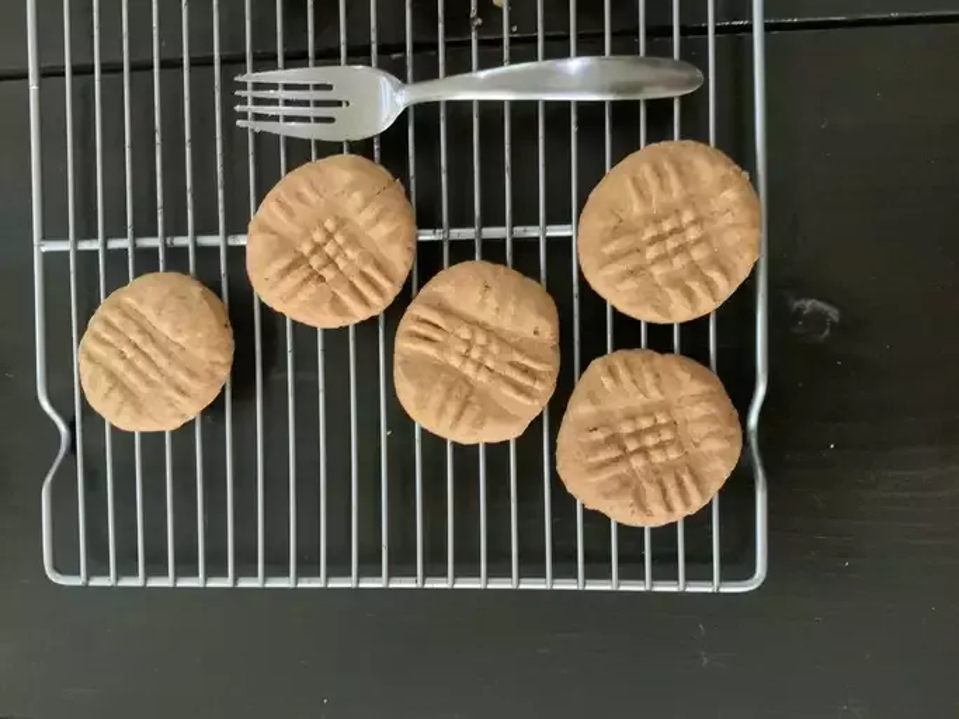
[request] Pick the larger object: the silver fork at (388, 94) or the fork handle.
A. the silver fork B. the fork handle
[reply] A. the silver fork
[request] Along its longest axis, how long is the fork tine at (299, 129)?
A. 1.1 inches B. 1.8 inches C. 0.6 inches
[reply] B. 1.8 inches
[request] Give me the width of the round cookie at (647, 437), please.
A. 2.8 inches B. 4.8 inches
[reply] A. 2.8 inches
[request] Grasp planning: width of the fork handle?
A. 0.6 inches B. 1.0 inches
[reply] A. 0.6 inches
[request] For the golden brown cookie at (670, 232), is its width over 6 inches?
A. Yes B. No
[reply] B. No
